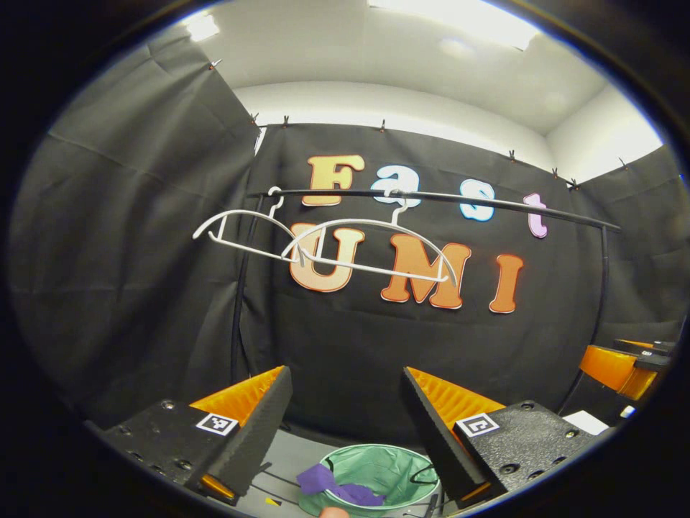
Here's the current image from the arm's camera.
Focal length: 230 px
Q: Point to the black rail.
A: 437,198
